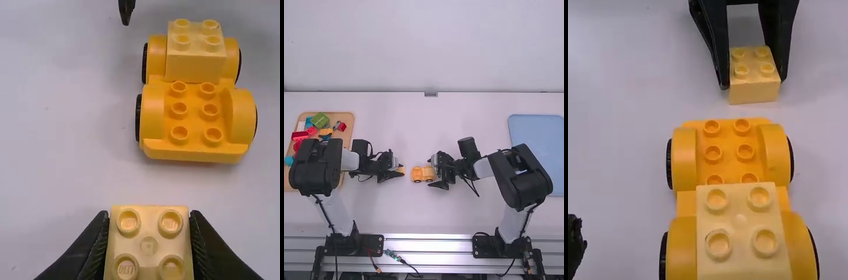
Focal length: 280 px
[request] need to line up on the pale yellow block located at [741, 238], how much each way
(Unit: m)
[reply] 0.008 meters to the right / 0.007 meters down.
